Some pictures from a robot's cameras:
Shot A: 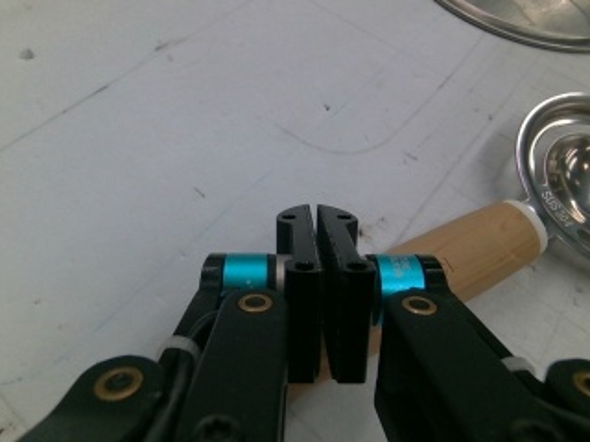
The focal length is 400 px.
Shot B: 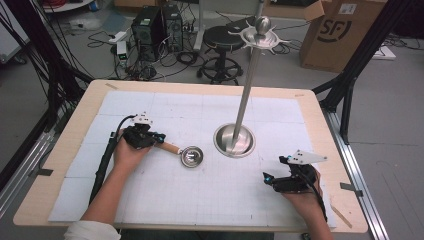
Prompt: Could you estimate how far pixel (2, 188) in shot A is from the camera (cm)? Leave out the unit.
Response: 12.8

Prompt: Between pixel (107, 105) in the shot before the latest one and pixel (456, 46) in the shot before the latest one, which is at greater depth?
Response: pixel (456, 46) in the shot before the latest one

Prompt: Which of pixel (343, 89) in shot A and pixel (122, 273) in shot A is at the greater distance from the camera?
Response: pixel (343, 89) in shot A

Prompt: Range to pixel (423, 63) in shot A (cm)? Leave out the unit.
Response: 19.0

